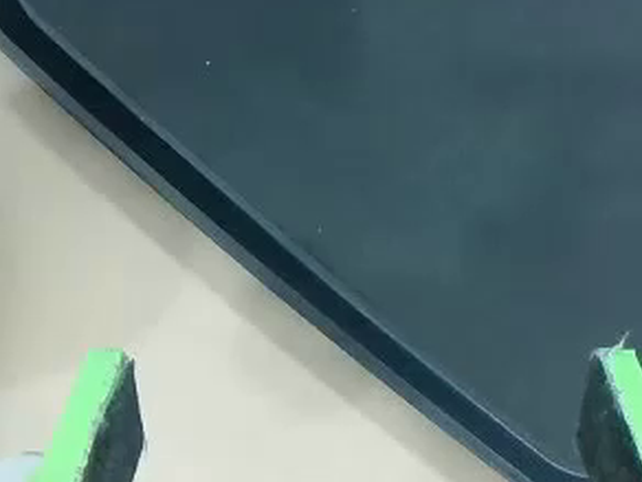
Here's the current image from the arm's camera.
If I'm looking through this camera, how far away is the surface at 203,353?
25.8 cm

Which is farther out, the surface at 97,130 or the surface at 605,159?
The surface at 605,159

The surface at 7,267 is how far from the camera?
24.9 cm

